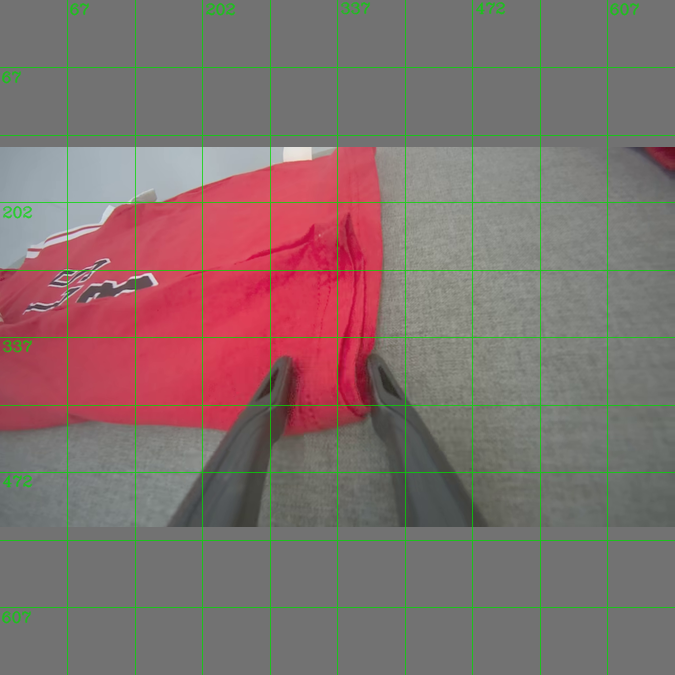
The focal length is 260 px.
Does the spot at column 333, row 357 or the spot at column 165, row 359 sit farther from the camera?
spot at column 165, row 359
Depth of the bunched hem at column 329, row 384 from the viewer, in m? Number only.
0.10
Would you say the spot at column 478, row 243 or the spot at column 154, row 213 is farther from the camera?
spot at column 154, row 213
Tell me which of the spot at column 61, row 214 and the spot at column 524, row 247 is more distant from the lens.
spot at column 61, row 214
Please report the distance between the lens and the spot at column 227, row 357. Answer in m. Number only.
0.12
